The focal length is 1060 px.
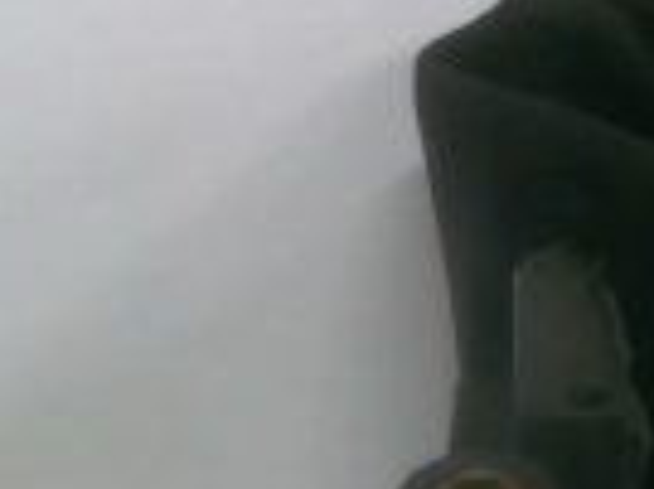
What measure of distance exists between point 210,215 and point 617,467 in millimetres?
140

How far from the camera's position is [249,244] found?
0.205 m

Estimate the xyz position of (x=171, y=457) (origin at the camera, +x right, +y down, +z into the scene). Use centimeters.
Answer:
(-2.4, 3.5, 17.8)

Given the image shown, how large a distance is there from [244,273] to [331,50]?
64 millimetres

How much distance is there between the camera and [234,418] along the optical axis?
18.3 centimetres

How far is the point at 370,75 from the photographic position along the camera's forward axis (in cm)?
23.5

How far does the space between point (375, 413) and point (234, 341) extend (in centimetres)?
2.8

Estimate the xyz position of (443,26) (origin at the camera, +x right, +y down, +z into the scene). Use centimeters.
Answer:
(2.8, -5.1, 24.6)

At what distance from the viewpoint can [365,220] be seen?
0.692 feet

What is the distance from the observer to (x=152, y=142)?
8.61 inches

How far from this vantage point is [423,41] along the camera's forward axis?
24.4 cm

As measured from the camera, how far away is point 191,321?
194mm

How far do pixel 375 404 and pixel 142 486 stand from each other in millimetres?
41

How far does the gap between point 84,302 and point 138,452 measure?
31 mm

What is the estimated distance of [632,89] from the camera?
18.7 centimetres

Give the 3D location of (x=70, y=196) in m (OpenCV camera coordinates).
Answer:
(-0.047, -0.009, 0.209)

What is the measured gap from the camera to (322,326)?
195 mm
